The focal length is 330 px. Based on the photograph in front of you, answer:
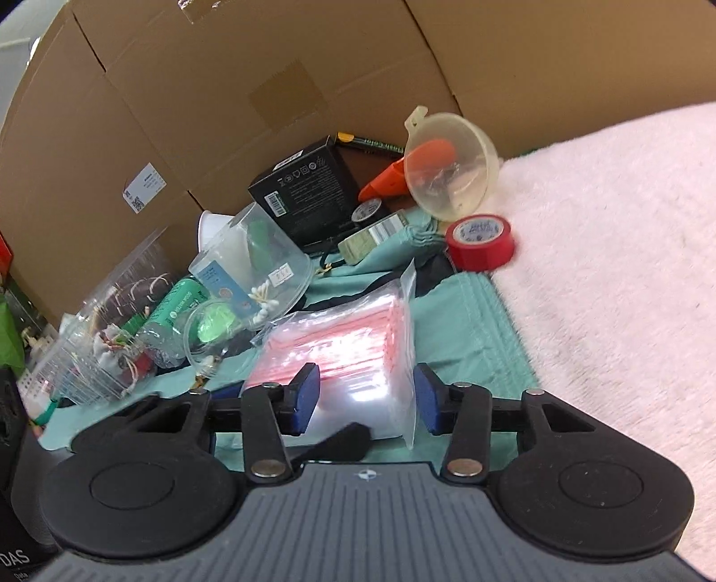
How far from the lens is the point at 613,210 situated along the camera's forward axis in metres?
0.19

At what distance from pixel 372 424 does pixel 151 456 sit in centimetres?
9.1

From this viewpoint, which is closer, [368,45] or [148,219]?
[368,45]

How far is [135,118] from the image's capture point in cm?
30.0

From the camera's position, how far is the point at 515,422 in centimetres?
8.3

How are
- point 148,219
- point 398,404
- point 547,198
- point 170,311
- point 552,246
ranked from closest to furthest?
point 398,404, point 552,246, point 547,198, point 170,311, point 148,219

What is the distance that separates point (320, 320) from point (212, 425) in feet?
0.30

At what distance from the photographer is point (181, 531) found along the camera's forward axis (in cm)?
3.6

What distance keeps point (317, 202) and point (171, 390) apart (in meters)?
0.25

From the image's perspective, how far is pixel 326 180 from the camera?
0.33m

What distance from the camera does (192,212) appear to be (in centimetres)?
38.9

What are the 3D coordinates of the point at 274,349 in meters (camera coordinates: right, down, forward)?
(-0.047, 0.030, 0.165)

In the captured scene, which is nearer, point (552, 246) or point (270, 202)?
point (552, 246)

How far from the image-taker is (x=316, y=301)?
28.5 cm

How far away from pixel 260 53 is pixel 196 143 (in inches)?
5.16

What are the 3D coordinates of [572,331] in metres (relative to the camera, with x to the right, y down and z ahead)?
(0.104, 0.021, 0.146)

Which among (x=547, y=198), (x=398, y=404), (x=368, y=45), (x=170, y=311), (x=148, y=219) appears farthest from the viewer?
(x=148, y=219)

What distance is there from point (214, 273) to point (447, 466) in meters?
0.24

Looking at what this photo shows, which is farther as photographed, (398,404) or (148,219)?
(148,219)

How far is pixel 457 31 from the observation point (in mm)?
258

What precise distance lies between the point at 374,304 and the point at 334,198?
0.21m

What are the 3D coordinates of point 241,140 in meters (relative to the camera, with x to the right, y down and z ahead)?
(-0.143, -0.170, 0.336)

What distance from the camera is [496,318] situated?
0.587ft
